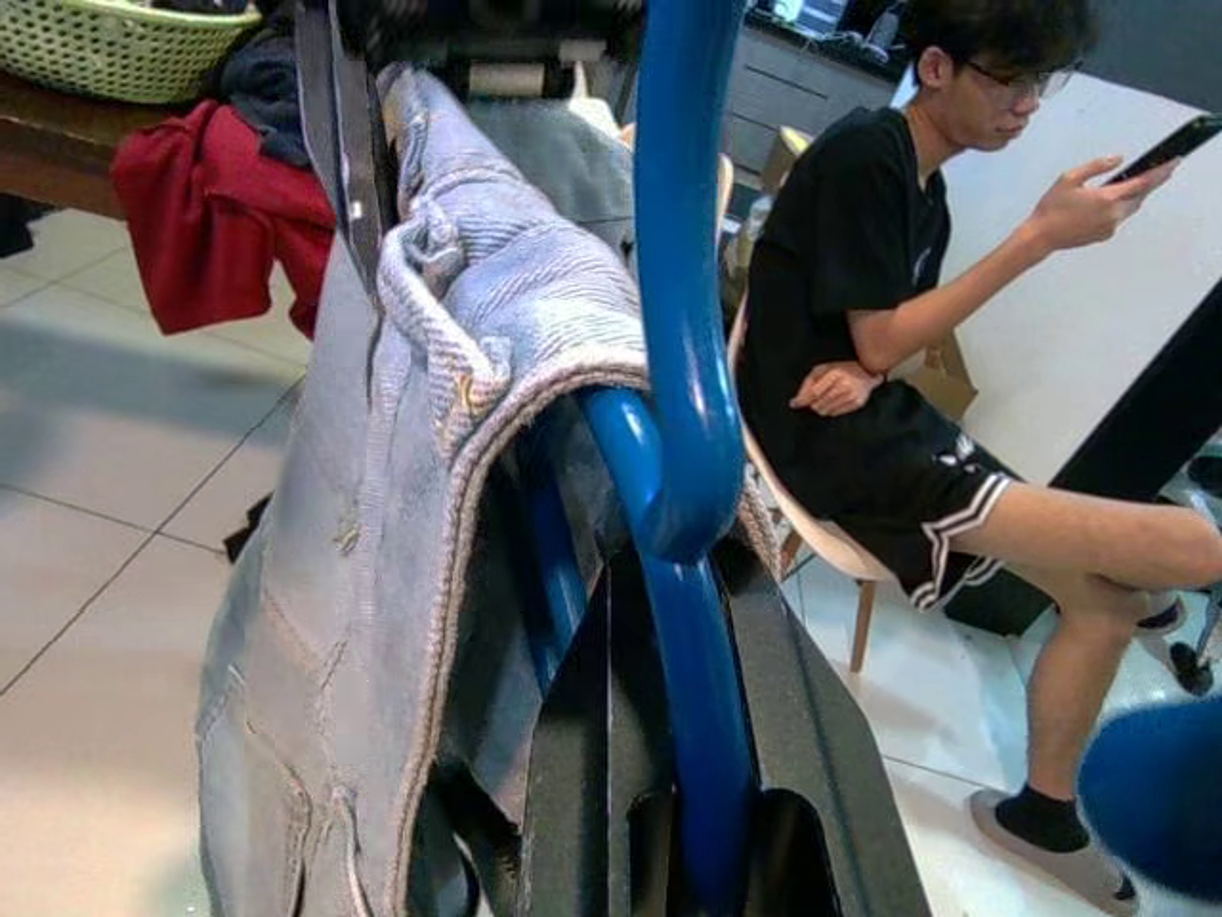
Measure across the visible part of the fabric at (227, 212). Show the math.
Actual size ≈ 19.7 cm
Endpoints: (197, 108), (256, 313)
Size in the image = √((256 − 197)² + (313 − 108)²) = 213 px
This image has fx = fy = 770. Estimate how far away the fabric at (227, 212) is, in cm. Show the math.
Distance from the camera = focal length × actual size / size in the image = 770 × 19.7 / 213 = 71.2 cm
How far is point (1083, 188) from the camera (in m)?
0.910
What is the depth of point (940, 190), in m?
1.117
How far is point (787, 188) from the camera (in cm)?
106.7
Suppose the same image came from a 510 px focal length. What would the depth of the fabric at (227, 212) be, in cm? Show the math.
Distance from the camera = focal length × actual size / size in the image = 510 × 19.7 / 213 = 47.2 cm
